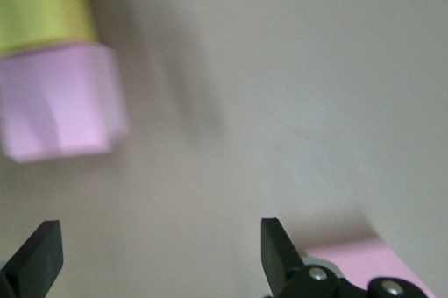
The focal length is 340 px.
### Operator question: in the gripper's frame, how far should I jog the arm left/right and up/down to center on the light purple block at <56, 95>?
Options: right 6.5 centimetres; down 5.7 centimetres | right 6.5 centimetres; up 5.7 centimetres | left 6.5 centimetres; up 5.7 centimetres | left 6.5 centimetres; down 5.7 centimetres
left 6.5 centimetres; up 5.7 centimetres

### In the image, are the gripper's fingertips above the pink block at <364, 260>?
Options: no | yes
yes

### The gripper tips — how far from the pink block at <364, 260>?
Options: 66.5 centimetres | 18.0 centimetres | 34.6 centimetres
18.0 centimetres

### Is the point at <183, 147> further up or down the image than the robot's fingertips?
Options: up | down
up

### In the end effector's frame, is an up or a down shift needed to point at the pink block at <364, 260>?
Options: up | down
down

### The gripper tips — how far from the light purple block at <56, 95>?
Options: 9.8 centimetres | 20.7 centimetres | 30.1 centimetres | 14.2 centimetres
9.8 centimetres

